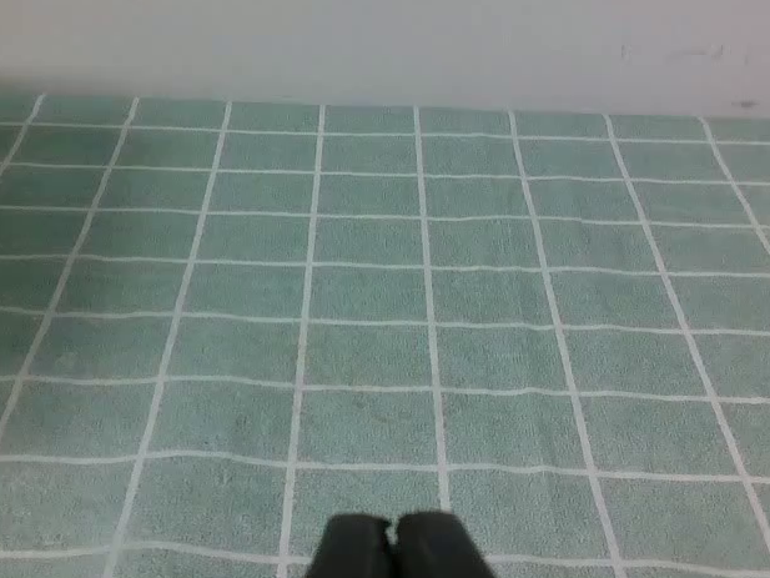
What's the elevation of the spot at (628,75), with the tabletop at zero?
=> It's 0.016 metres up.
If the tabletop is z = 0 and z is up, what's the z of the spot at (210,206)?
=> It's 0.000 metres up.
